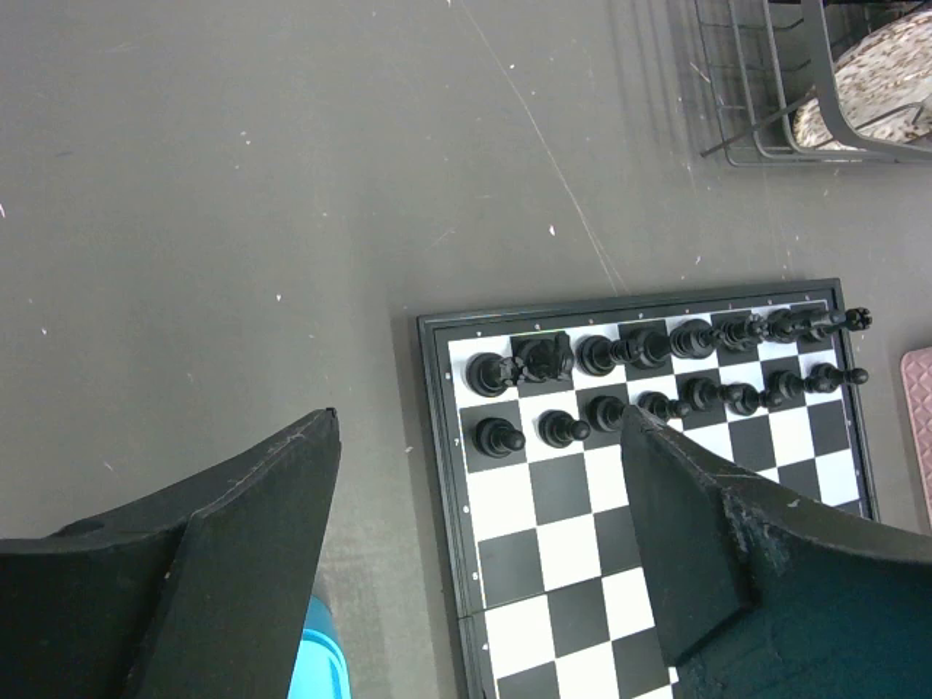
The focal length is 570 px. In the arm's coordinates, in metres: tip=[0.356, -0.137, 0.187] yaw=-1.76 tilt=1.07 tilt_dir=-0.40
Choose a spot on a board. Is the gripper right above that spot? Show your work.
Board: pixel (555, 618)
Where the gripper would land: (371, 432)
Offset right in the image ≈ 0.100 m
Offset up in the image ≈ -0.101 m
Image right, in the arm's axes = (cos(yaw), sin(yaw)) = (cos(-1.76), sin(-1.76)) = (-0.188, -0.982)
Image up, in the arm's axes = (-sin(yaw), cos(yaw)) = (0.982, -0.188)
Move = offset right × image right + offset up × image up = 0.100 × (-0.188, -0.982) + (-0.101) × (0.982, -0.188) = (-0.118, -0.079) m
Goal = tip + move = (0.356, -0.137) + (-0.118, -0.079) = (0.238, -0.216) m
Distance to move = √((-0.118)² + (-0.079)²) = 0.142 m
Lined up (within 0.02 m)? 0.142 ≥ 0.02, so no
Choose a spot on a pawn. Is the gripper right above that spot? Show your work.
Pawn: pixel (558, 428)
Where the gripper would land: (371, 432)
Offset right in the image ≈ 0.098 m
Offset up in the image ≈ 0.002 m
Image right, in the arm's axes = (cos(yaw), sin(yaw)) = (cos(-1.76), sin(-1.76)) = (-0.188, -0.982)
Image up, in the arm's axes = (-sin(yaw), cos(yaw)) = (0.982, -0.188)
Move = offset right × image right + offset up × image up = 0.098 × (-0.188, -0.982) + 0.002 × (0.982, -0.188) = (-0.016, -0.097) m
Goal = tip + move = (0.356, -0.137) + (-0.016, -0.097) = (0.340, -0.234) m
Distance to move = √((-0.016)² + (-0.097)²) = 0.098 m
Lined up (within 0.02 m)? 0.098 ≥ 0.02, so no
